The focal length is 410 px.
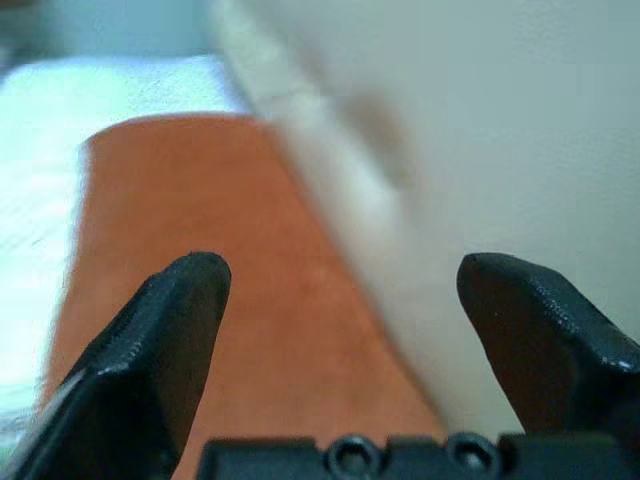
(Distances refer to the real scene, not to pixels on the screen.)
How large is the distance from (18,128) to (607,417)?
0.73 meters

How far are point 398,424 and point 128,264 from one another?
0.28 meters

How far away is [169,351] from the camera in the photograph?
0.220 feet

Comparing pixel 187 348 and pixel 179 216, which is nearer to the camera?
pixel 187 348

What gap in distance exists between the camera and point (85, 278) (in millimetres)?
376

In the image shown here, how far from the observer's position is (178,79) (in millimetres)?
761

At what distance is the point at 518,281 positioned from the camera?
0.260ft

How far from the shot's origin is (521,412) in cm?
7.7

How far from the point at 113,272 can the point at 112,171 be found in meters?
0.18

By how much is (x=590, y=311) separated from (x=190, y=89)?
0.77m

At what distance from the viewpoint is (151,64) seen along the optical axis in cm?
80.0

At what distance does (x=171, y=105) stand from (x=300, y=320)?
50.1cm

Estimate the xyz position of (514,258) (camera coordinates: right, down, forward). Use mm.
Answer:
(44, 5, 91)

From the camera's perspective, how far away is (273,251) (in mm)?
403

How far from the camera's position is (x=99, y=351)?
6.1cm

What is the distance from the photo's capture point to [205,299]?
0.09 m

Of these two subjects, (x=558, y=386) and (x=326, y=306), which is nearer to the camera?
(x=558, y=386)

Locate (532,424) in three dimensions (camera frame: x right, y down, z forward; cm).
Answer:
(3.9, 3.4, 7.4)

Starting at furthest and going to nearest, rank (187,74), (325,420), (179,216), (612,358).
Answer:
(187,74), (179,216), (325,420), (612,358)

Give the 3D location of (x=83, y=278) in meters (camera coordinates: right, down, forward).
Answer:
(-0.220, 0.038, 0.376)

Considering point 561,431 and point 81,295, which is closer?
point 561,431

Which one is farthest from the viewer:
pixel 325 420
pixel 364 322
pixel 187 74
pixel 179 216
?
pixel 187 74

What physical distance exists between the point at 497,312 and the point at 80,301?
37.0 centimetres
